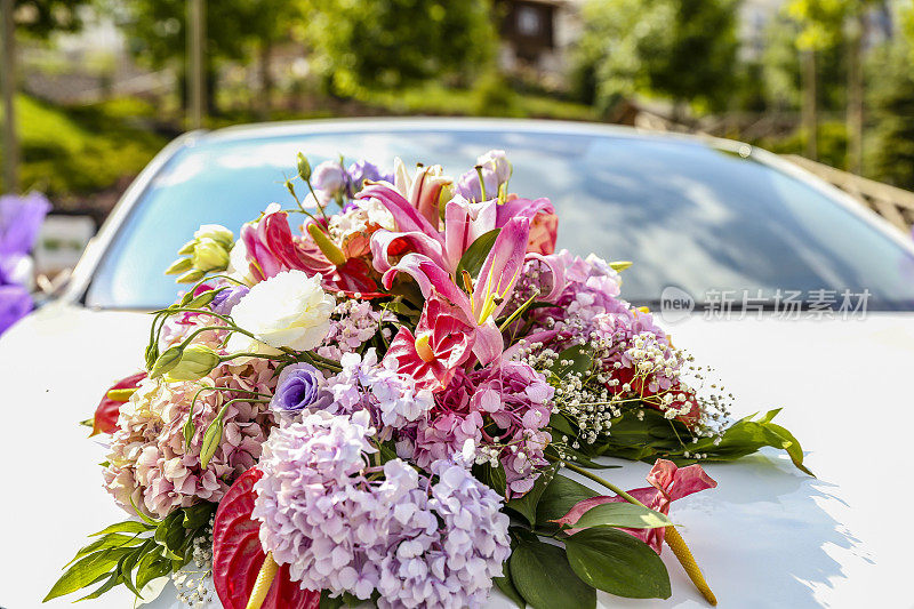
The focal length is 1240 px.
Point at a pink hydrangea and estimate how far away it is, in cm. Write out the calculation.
Pixel: (166, 448)
Edge pixels: (109, 491), (273, 379)
Span in pixels = sqrt((273 - 109)^2 + (491 - 379)^2) = 199 px
Physical span ≈ 16.0 cm
Depth = focal length * physical span / span in pixels = 1240 * 16.0 / 199 = 99.7 cm
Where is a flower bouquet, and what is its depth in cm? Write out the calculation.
Pixel: (401, 408)
Edge pixels: (93, 425), (772, 414)
Span in pixels = sqrt((772 - 93)^2 + (425 - 414)^2) = 679 px
Physical span ≈ 54.4 cm
Depth = focal length * physical span / span in pixels = 1240 * 54.4 / 679 = 99.3 cm
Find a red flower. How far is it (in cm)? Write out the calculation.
Pixel: (650, 497)
Edge pixels: (566, 529), (708, 475)
Span in pixels = sqrt((708 - 566)^2 + (529 - 475)^2) = 152 px
Physical span ≈ 12.3 cm
Depth = focal length * physical span / span in pixels = 1240 * 12.3 / 152 = 100.3 cm
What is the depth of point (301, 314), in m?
0.96
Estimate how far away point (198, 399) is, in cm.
98.6
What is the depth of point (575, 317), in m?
1.13
